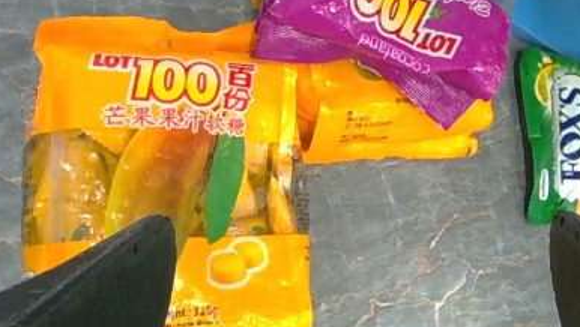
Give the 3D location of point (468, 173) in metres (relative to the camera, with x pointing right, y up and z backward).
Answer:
(0.128, -0.007, -0.454)

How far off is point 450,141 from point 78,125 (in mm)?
226

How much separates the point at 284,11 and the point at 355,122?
8.0cm

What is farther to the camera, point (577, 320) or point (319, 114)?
point (319, 114)

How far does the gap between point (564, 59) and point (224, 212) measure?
1.019 feet

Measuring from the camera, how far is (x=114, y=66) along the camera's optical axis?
311 mm

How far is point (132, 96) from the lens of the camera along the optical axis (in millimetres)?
310

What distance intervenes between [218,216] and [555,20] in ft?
1.11

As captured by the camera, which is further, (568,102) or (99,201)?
(568,102)

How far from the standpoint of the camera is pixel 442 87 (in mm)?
347

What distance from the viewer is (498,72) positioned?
0.33m

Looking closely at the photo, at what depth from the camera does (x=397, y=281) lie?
0.42 metres

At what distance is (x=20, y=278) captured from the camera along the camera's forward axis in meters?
0.34

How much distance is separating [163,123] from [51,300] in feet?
0.71

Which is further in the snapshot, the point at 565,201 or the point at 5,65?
the point at 565,201

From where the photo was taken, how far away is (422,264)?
1.397 ft

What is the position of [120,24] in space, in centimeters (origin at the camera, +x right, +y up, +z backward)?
(-8.1, 6.8, -32.7)

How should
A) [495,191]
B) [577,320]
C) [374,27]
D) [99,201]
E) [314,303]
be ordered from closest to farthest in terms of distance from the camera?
[577,320] < [99,201] < [374,27] < [314,303] < [495,191]

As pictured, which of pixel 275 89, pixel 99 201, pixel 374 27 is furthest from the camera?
pixel 275 89

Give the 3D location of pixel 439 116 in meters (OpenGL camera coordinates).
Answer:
(0.084, 0.026, -0.356)

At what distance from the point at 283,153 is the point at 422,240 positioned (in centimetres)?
13.4

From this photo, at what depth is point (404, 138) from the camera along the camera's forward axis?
38.4 cm

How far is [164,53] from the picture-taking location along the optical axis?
326 mm
